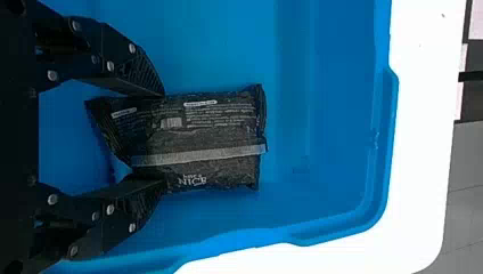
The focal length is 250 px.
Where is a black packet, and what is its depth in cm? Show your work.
Location: (188, 139)
Edges: (111, 148), (264, 136)
Apparent size = √((264 − 111)² + (148 − 136)²) = 153 px
Physical size ≈ 11.4 cm
Distance from the camera = focal length × physical size ÷ apparent size = 250 × 11.4 ÷ 153 = 18.6 cm
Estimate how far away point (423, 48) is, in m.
0.274
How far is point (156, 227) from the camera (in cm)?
16.8
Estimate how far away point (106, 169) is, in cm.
19.7
